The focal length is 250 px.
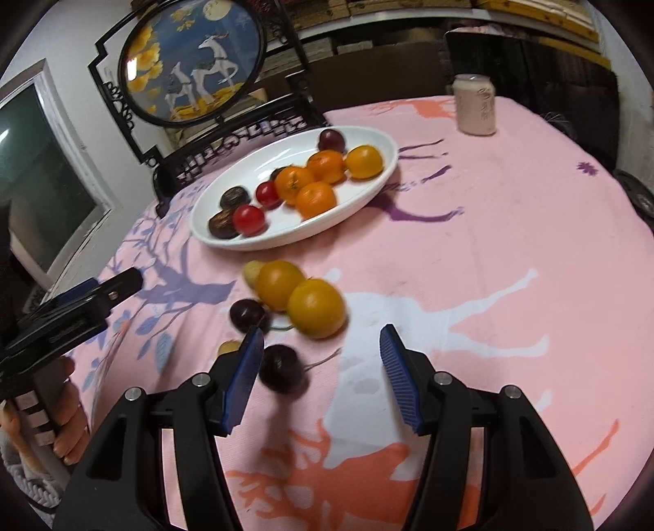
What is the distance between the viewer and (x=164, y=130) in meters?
1.159

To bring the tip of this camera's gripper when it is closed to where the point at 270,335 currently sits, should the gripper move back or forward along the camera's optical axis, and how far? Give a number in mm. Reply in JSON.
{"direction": "forward", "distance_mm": 43}

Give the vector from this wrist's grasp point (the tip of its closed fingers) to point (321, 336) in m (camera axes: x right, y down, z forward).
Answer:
(-0.002, 0.005, 0.018)

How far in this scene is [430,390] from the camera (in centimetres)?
7.2

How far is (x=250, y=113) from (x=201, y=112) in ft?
0.329

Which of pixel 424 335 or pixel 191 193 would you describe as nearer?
pixel 424 335

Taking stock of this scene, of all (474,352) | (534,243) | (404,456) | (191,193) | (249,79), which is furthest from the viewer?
(191,193)

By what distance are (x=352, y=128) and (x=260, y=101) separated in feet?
3.182

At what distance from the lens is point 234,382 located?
7.7 centimetres

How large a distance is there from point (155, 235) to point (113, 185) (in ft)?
3.424

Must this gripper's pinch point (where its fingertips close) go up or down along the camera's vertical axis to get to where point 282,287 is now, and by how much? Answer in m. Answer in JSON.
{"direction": "up", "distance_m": 0.023}

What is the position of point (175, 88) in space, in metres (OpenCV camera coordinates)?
(-0.286, -0.344, 0.329)

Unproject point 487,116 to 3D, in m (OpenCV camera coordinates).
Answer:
(0.233, -0.214, 0.253)

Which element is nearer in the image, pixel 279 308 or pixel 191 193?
pixel 279 308

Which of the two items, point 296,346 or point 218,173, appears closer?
point 296,346

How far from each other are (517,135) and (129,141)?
0.717m

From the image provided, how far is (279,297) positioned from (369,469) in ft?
0.395

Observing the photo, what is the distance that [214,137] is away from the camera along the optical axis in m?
0.426

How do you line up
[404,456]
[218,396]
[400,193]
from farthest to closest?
[400,193], [404,456], [218,396]

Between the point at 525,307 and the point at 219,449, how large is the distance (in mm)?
217

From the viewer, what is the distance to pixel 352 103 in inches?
37.73

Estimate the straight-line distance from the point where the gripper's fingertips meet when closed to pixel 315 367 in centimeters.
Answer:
3.2

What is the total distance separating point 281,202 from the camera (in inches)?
10.93

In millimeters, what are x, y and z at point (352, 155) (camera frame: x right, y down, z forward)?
(30, -116, 244)

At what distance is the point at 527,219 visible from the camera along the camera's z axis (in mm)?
162

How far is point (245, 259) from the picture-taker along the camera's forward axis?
0.781 feet

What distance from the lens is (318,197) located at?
21.1cm
